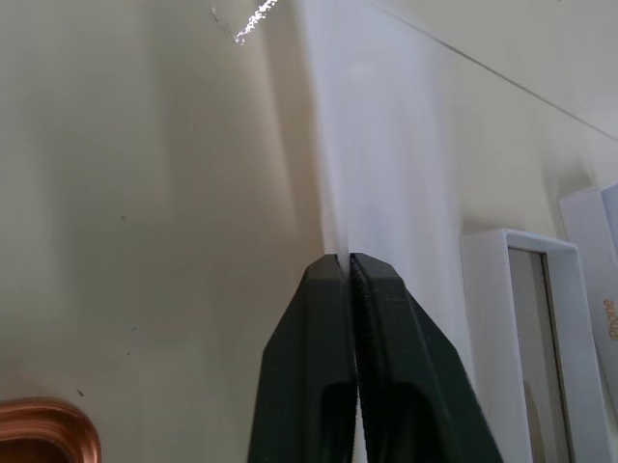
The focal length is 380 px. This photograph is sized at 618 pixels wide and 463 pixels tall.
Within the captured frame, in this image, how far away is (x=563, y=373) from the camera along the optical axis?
23.2 centimetres

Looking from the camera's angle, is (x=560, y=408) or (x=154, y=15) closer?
(x=154, y=15)

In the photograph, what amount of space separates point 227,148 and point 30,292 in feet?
0.21

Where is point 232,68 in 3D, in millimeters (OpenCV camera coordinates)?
(-24, -52, 120)

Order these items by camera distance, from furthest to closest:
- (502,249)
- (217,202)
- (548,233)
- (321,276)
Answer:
(548,233) > (502,249) > (217,202) > (321,276)

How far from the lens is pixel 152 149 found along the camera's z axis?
102 mm

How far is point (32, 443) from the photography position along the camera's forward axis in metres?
0.07

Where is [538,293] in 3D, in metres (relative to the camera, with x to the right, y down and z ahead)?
(0.141, 0.037, 0.231)

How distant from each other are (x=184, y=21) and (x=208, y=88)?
0.02 meters

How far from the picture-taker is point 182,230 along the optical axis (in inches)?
4.07

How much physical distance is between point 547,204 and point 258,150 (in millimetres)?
235

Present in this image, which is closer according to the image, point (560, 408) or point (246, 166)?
point (246, 166)

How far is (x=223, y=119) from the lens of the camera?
11.6 centimetres

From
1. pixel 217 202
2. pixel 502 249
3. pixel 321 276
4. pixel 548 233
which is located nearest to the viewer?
pixel 321 276

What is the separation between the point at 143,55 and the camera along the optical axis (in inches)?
4.11

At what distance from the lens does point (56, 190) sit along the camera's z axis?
8.8 cm

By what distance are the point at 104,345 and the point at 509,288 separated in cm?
16.0

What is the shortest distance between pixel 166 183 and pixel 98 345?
0.144 feet

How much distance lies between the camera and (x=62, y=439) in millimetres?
76

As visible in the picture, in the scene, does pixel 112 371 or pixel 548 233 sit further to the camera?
pixel 548 233

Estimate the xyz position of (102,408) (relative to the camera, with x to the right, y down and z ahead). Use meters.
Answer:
(-0.046, 0.040, 0.084)

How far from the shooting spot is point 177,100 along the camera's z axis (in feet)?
0.36

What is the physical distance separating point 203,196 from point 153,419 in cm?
5.9
